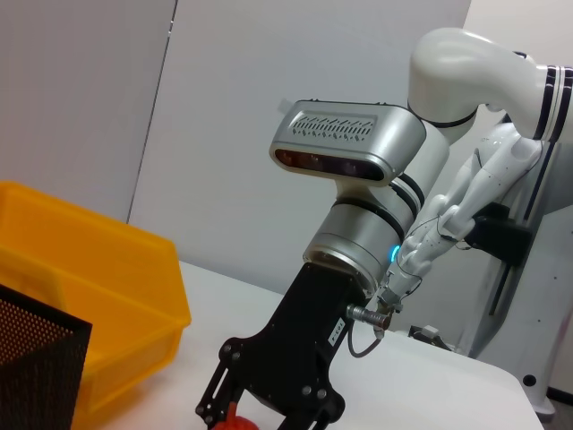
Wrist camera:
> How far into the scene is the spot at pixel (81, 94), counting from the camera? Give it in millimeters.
627 millimeters
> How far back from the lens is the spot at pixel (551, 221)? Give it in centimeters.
192.4 centimeters
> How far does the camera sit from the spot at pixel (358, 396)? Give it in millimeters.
552 millimeters
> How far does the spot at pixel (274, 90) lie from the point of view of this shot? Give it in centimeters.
78.5 centimeters
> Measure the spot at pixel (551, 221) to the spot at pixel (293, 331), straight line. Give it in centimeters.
181.7 centimeters
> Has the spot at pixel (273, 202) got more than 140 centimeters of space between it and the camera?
No
